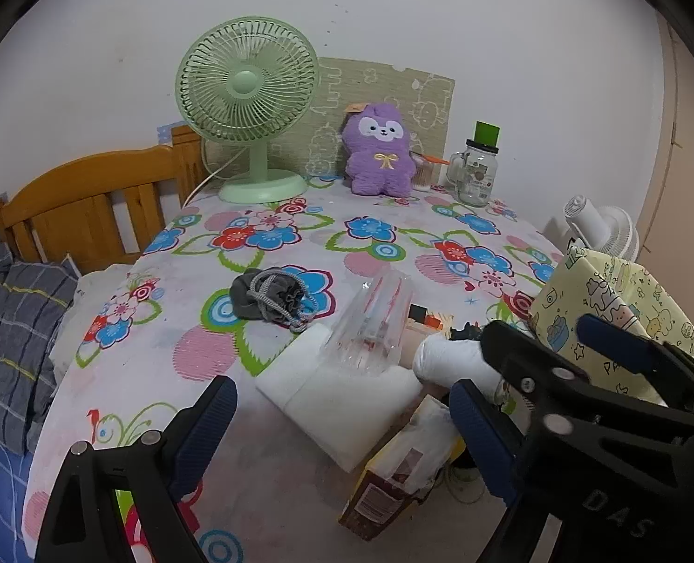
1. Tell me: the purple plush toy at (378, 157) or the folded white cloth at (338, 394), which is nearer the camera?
the folded white cloth
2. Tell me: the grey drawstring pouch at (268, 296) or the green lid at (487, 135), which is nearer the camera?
the grey drawstring pouch
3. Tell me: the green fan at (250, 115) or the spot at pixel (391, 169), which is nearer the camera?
the green fan at (250, 115)
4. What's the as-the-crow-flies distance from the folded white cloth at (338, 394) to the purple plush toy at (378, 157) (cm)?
46 cm
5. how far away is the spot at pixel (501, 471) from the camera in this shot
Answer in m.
0.06 m
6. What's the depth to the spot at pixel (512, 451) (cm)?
6 cm
